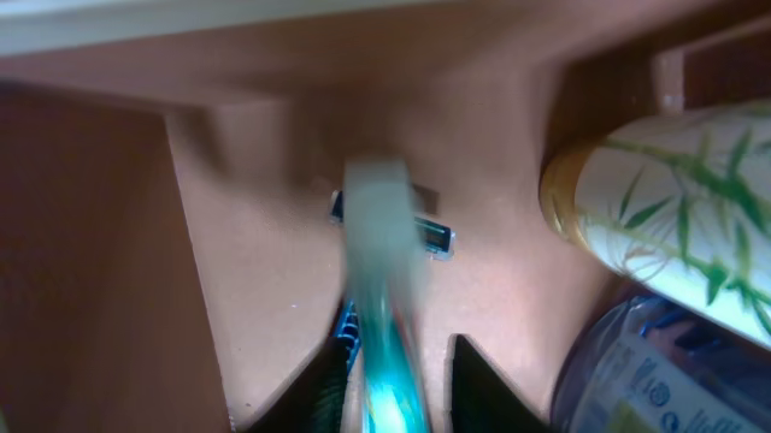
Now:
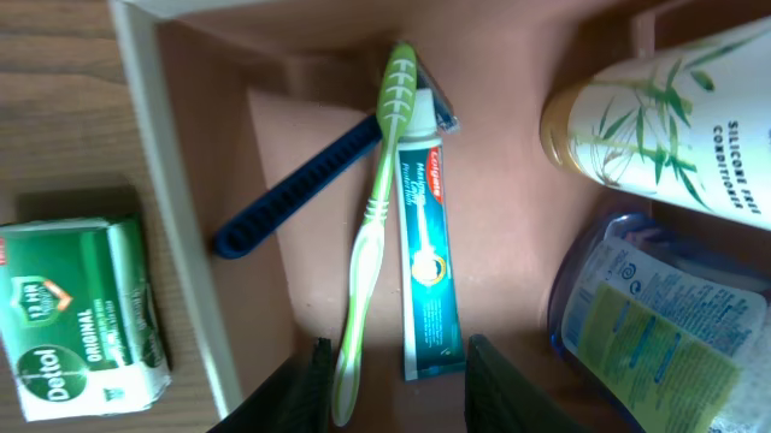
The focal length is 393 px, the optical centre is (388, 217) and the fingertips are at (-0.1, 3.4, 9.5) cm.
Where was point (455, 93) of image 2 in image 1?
[433, 150]
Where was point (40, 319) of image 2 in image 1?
out of view
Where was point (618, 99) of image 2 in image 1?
[648, 176]
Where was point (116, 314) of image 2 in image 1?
out of view
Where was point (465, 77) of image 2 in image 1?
[445, 131]
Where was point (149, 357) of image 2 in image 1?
out of view
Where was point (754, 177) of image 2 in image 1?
out of view
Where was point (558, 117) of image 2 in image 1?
[562, 182]
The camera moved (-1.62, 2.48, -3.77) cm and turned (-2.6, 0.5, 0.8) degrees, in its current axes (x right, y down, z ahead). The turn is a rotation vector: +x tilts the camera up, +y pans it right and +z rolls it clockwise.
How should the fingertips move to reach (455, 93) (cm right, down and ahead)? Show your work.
In image 1: (433, 150)
Lens distortion: small
Without the rotation = (433, 150) rotated by (2.6, -0.5, -0.8) degrees = (429, 131)
Shift in y = 131 - 93 = 38 px
Pixels from centre = 131 - 217 = -86 px
Depth = (focal length * move down - pixels from centre * move ahead) / shift = (393 * 2.48 - (-86) * (-3.77)) / 38 = (974.64 - 324.22) / 38 = 650.42 / 38 = 17.1 cm
Right of the camera = (x - centre x) * depth / focal length = (455 - 388) * 17.1 / 393 = 2.9 cm
Down from the camera = (y - centre y) * depth / focal length = (93 - 217) * 17.1 / 393 = -5.4 cm
From the fingertips = (right, down, depth) - fingertips = (2.9, -5.4, 17.1) - (-0.1, 3.4, 9.5) = (3.0, -8.8, 7.6) cm
Between the fingers? no
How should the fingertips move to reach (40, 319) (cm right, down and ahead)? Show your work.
In image 1: out of view, so can't triangulate
Depth: about 15.7 cm
Right of the camera: about -14.1 cm
Down from the camera: about 4.1 cm
From the fingertips = (right, down, depth) - fingertips = (-14.1, 4.1, 15.7) - (-0.1, 3.4, 9.5) = (-14.0, 0.7, 6.2) cm
Between the fingers? no
